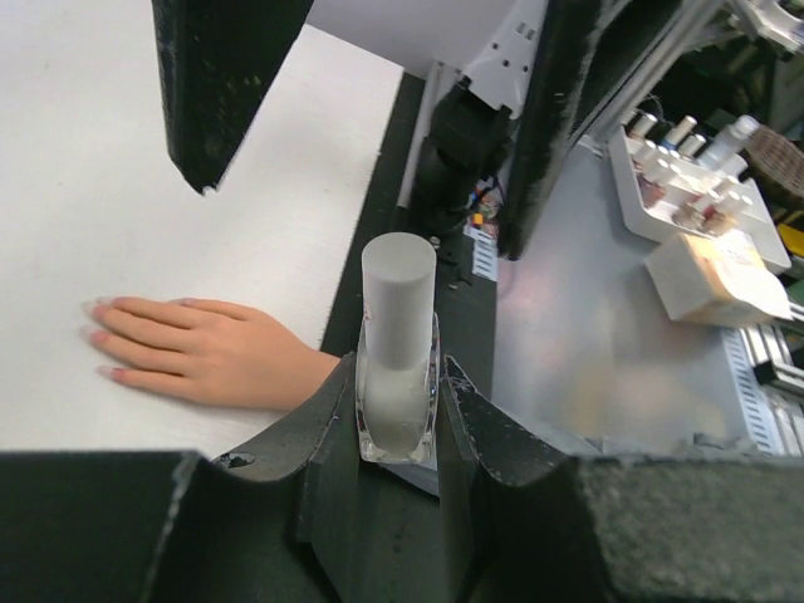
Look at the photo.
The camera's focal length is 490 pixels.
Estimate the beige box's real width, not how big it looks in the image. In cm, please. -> 13.5 cm
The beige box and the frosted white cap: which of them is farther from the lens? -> the beige box
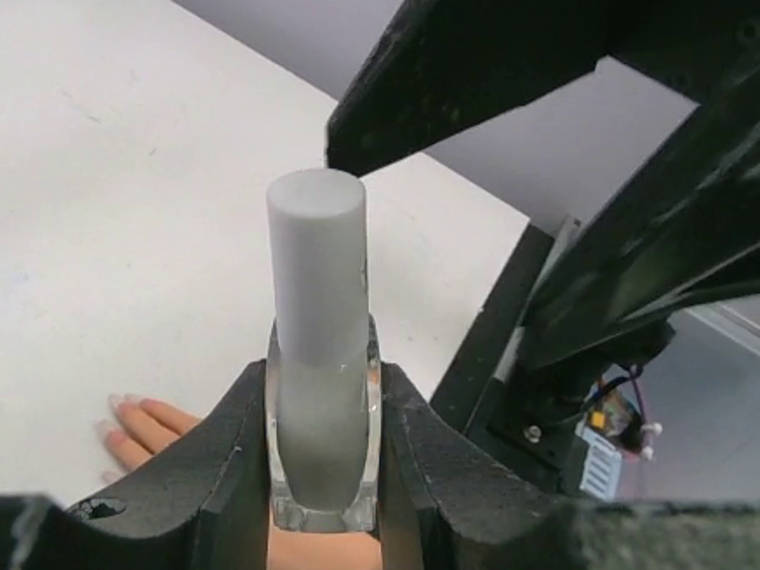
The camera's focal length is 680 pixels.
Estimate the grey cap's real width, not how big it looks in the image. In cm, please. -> 1.5 cm
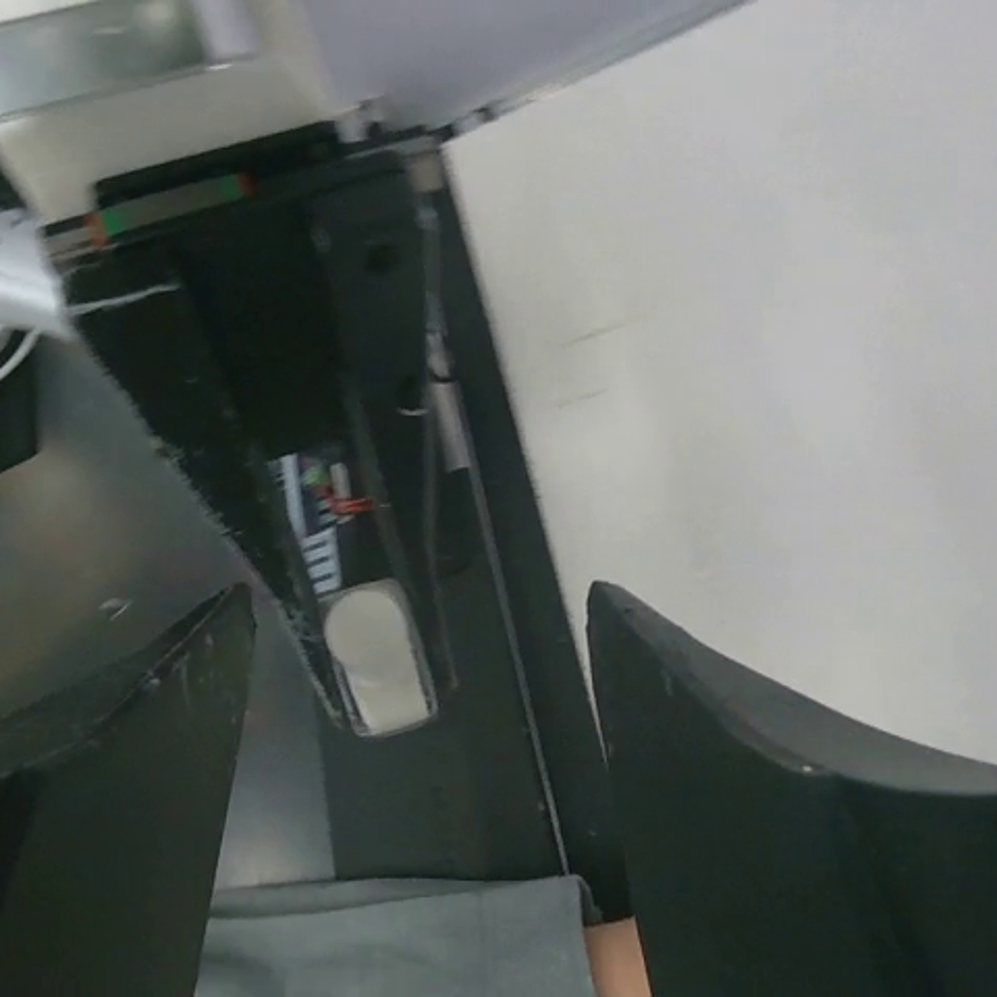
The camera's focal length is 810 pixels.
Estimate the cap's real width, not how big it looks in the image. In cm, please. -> 1.8 cm
